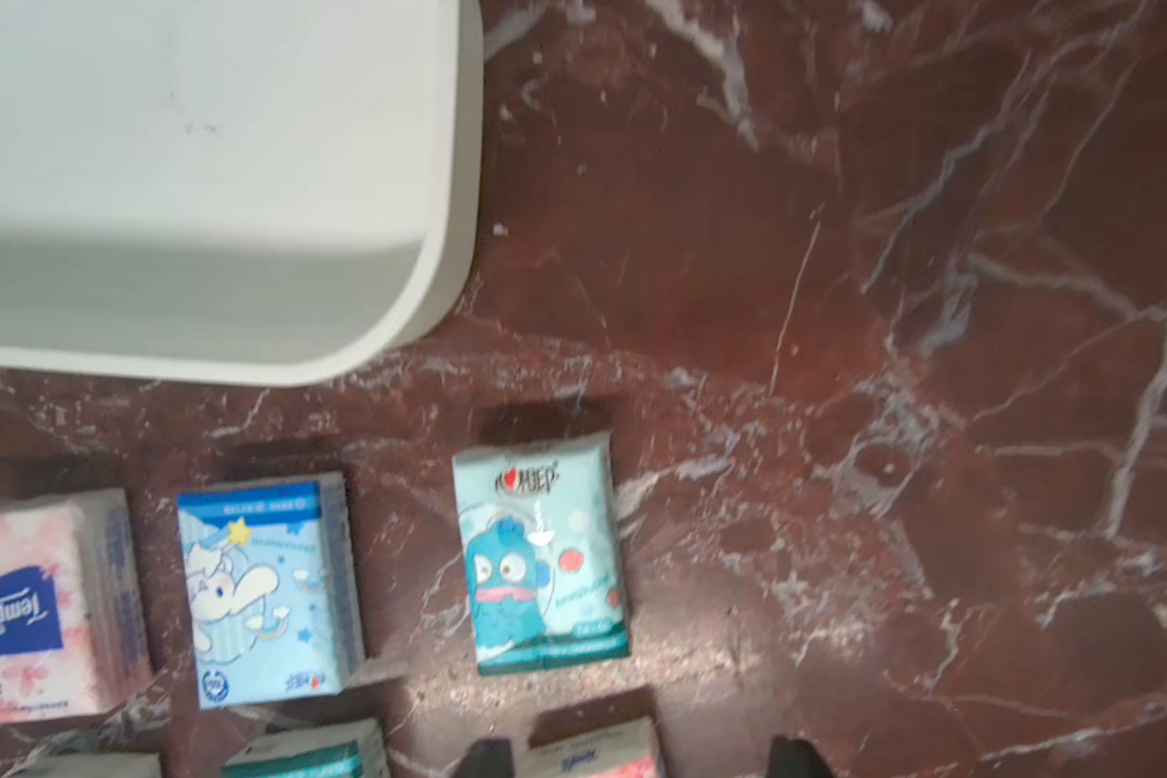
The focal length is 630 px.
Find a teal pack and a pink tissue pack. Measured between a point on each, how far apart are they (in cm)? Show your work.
Teal pack: at (536, 494), depth ≈ 21.5 cm
Pink tissue pack: at (41, 556), depth ≈ 22.7 cm
Gap in the image plane ≈ 18.1 cm
Depth gap = 22.7 - 21.5 = 1.2 cm
Total distance = sqrt(gap in the image plane^2 + depth gap^2) = sqrt(18.1^2 + 1.2^2) = 18.1 cm
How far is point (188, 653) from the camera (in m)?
0.259
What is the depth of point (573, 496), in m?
0.215
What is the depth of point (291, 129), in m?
0.236
